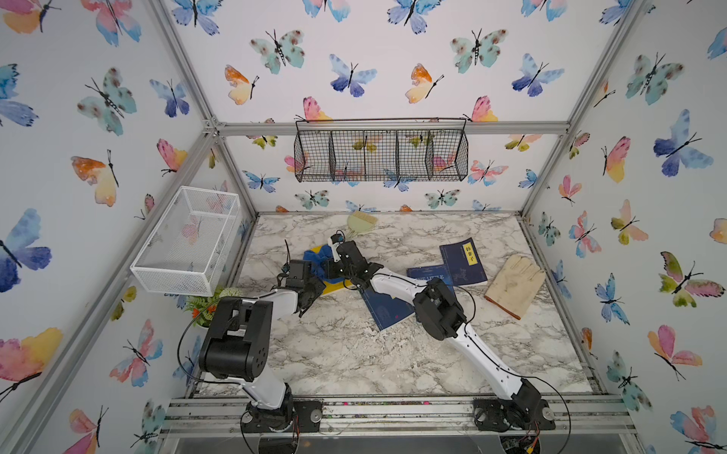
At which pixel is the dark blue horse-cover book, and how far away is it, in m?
(461, 259), 1.069 m
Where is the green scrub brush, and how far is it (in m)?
(359, 222), 1.203 m
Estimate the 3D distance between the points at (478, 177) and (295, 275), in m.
0.809
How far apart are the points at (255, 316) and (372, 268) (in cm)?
40.9
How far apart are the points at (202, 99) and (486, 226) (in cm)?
111.1
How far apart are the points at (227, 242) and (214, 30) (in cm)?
56.9
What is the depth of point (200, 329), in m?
0.797
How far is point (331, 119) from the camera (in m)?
0.954
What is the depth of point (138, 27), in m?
0.684
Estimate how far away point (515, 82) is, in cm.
86.6
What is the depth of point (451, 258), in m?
1.074
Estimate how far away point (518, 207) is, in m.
1.263
